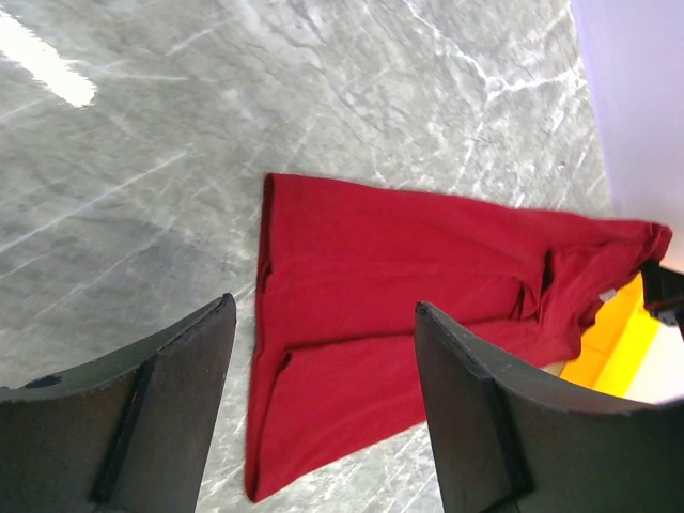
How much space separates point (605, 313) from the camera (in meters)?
0.758

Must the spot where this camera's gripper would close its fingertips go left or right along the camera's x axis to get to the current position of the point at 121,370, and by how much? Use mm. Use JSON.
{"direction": "left", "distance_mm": 38}

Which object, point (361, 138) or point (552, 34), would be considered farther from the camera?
point (552, 34)

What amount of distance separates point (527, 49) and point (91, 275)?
43.5 cm

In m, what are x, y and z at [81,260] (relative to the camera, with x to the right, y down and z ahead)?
(-0.140, 0.001, 0.224)

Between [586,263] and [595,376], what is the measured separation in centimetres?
25.1

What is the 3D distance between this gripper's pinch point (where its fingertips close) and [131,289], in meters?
0.151

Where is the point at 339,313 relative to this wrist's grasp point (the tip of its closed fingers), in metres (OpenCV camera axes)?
(0.005, 0.028, 0.203)

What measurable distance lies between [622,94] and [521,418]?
58.6 centimetres

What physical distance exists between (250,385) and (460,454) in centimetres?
25.1

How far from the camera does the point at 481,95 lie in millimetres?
392

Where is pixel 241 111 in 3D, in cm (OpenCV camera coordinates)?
(-6.1, -9.0, 25.4)

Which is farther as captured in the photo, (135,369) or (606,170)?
(606,170)

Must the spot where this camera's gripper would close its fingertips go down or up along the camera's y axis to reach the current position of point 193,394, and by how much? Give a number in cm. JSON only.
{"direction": "down", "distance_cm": 1.8}

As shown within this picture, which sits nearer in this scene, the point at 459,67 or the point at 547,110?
the point at 459,67

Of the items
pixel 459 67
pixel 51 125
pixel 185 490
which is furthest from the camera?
pixel 459 67

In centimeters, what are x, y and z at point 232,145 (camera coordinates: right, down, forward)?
(-6.7, -7.0, 25.7)

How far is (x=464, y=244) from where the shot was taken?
433 millimetres

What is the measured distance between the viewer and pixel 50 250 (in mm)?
213

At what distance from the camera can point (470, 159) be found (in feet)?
1.346

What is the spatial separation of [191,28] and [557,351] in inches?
26.50

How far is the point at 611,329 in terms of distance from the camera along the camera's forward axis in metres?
0.735

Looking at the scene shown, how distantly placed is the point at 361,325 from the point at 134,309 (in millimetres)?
192

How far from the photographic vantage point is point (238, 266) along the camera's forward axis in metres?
0.285

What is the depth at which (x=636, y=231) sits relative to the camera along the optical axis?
24.33 inches

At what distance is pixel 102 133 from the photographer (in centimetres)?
21.3

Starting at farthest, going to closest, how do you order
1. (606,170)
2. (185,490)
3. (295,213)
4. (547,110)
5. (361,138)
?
(606,170) → (547,110) → (361,138) → (295,213) → (185,490)
